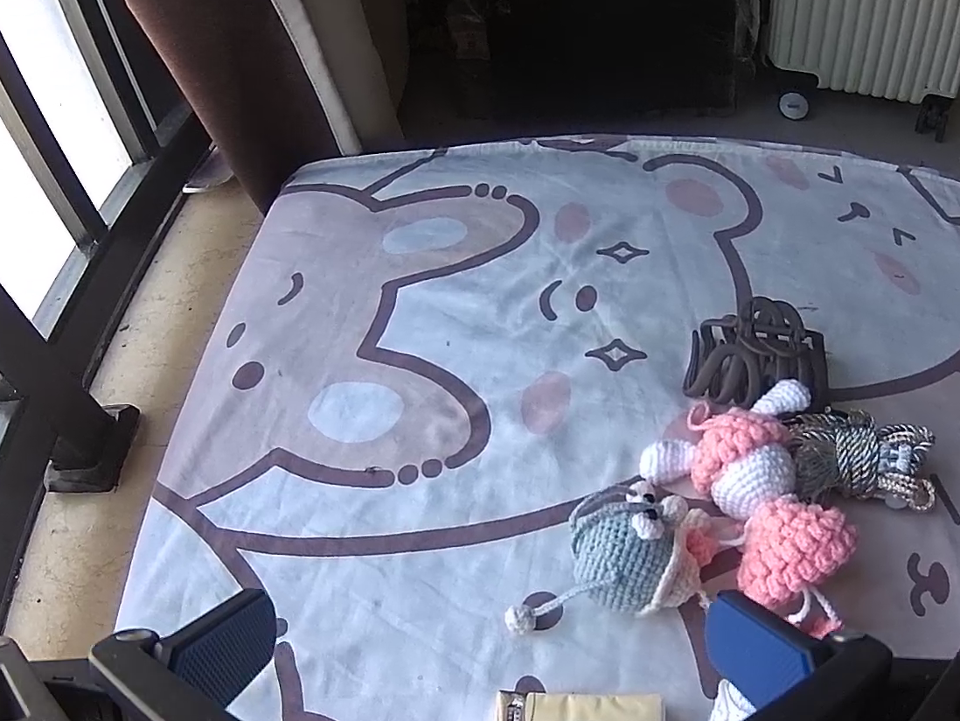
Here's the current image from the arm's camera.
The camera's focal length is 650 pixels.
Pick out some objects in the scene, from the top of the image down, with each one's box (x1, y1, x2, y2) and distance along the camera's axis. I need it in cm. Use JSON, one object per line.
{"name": "pink crochet doll", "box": [640, 380, 856, 637], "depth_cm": 29.9}
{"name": "rope dog toy", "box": [787, 409, 936, 512], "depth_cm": 31.1}
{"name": "gray crochet toy", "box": [504, 482, 716, 634], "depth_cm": 28.2}

